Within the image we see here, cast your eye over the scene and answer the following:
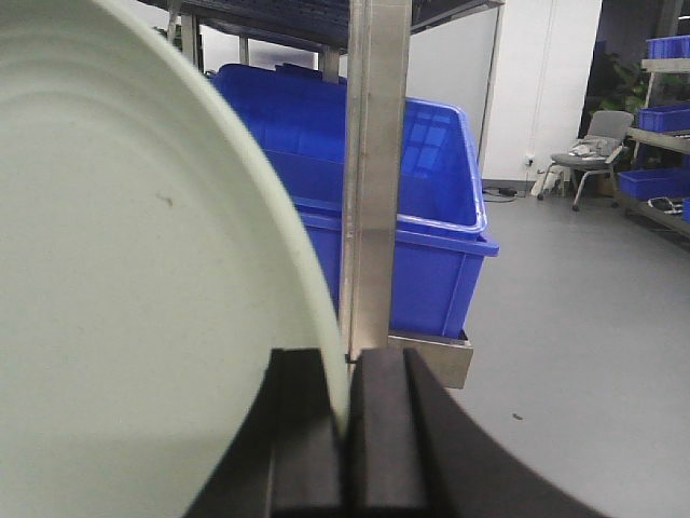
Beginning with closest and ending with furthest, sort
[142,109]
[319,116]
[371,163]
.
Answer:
[142,109] < [371,163] < [319,116]

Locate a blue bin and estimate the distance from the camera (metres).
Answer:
[414,228], 0.702 metres

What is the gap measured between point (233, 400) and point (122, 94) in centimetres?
7.9

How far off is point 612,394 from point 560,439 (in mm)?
347

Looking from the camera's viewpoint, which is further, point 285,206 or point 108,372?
point 108,372

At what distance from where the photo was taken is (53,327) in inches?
5.89

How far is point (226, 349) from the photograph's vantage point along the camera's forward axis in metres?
0.133

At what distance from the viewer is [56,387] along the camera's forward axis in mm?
149

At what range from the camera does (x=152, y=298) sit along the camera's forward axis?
14.1cm

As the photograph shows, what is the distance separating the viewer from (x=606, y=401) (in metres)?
1.811

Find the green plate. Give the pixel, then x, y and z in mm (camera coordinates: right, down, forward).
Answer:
[141,291], at (-54, 14, 142)

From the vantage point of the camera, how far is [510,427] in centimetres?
168.8

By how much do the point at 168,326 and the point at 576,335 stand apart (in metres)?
2.376

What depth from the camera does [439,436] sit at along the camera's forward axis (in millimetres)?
77

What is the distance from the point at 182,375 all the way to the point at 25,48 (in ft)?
0.305

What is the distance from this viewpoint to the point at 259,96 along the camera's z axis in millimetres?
1023

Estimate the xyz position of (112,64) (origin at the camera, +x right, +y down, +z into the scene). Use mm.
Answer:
(-54, -41, 125)

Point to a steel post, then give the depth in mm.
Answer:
(372, 163), 626 mm

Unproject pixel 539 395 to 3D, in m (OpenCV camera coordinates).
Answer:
(0.674, 0.534, 1.848)

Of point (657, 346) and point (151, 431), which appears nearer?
point (151, 431)
